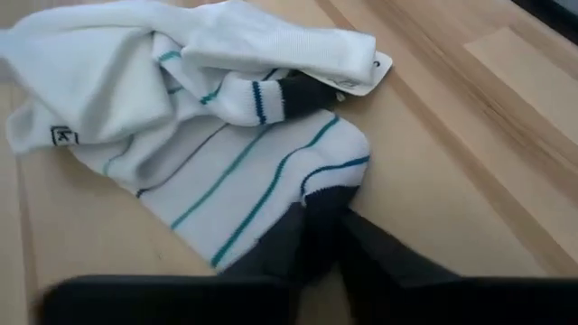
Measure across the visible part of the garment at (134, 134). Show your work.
True size ≈ 13.2 cm
Edge pixels: (7, 136), (360, 133)
Apparent size = √((360 − 7)² + (136 − 133)²) = 353 px
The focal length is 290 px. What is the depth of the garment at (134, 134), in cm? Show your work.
Distance from the camera = focal length × true size ÷ apparent size = 290 × 13.2 ÷ 353 = 10.8 cm
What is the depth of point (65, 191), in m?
0.105
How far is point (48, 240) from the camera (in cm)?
9.5
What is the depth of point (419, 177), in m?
0.106
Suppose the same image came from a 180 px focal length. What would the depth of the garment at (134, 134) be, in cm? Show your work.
Distance from the camera = focal length × true size ÷ apparent size = 180 × 13.2 ÷ 353 = 6.7 cm
